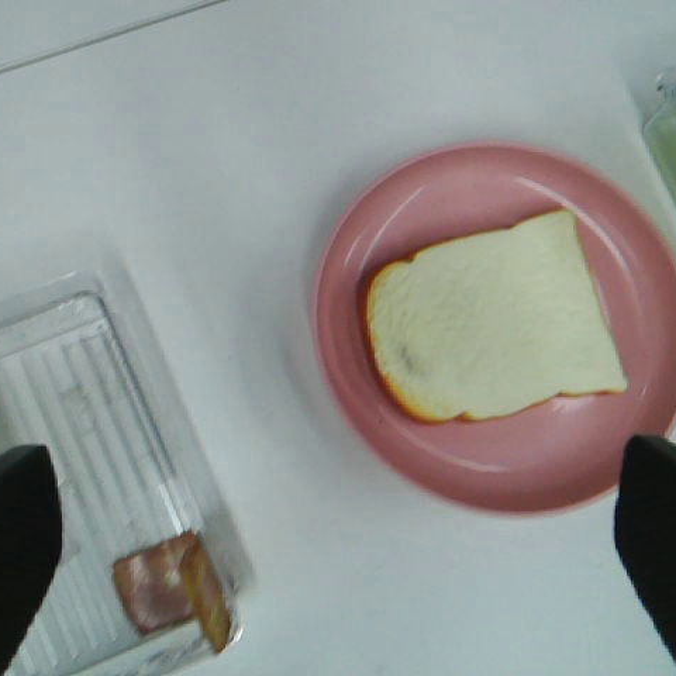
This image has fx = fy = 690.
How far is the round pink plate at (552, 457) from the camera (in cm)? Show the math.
Real size ~ 19.6 cm
Edge pixels: (378, 453), (627, 198)
Size in the image = sqrt((627 - 378)**2 + (453 - 198)**2) = 356 px
Depth = focal length * real size / size in the image = 690 * 19.6 / 356 = 38.0 cm
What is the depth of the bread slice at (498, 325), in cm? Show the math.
Real size ~ 12.8 cm
Edge pixels: (374, 360), (597, 298)
Size in the image = sqrt((597 - 374)**2 + (360 - 298)**2) = 231 px
Depth = focal length * real size / size in the image = 690 * 12.8 / 231 = 38.2 cm
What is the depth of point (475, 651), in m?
0.38
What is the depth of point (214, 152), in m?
0.41
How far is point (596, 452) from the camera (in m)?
0.39
